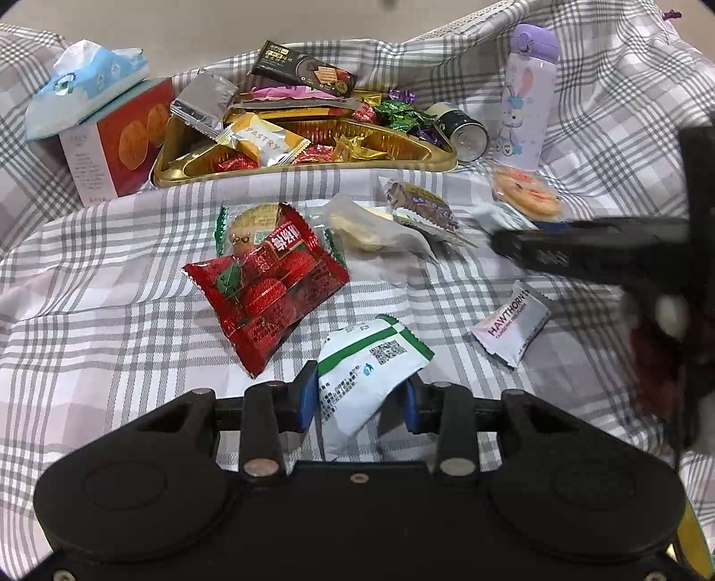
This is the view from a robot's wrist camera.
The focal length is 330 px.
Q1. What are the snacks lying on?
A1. A checked cloth

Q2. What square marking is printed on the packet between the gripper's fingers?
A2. It has a black-and-white QR code printed on it.

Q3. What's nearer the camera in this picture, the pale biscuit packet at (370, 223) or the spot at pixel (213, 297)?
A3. spot at pixel (213, 297)

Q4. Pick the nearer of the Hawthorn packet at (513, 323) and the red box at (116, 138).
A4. Hawthorn packet

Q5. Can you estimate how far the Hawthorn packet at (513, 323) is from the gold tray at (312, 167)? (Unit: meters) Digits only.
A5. 0.194

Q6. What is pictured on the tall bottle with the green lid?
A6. The lid is purple; a cartoon rabbit-like character

